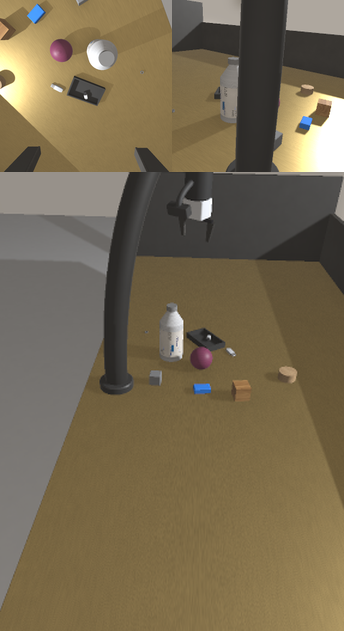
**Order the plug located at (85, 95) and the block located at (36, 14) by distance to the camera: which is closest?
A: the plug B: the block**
B: the block

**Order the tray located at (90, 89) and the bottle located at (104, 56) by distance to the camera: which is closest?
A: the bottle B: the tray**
A: the bottle

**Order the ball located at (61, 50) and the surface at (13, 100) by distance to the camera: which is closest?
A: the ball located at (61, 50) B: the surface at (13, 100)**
A: the ball located at (61, 50)

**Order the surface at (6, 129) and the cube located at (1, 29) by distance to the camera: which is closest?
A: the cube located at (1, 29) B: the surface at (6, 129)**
A: the cube located at (1, 29)

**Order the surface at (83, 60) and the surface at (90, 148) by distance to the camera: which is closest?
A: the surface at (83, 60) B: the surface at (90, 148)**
A: the surface at (83, 60)

